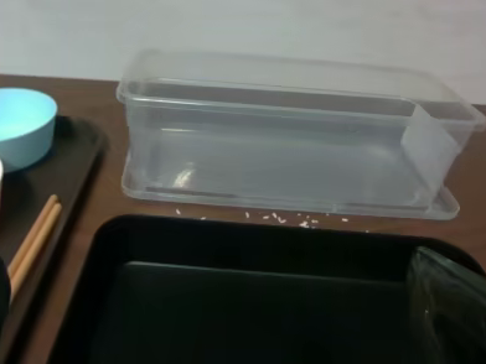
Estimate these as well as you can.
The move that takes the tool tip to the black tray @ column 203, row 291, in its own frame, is 3 mm to the right, 151 mm down and 148 mm forward.
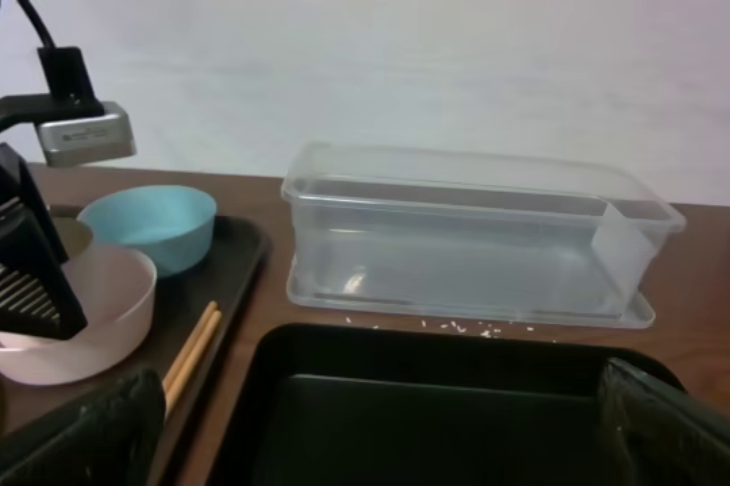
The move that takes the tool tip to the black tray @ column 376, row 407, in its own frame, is 3 mm to the right, 151 mm down and 149 mm forward.
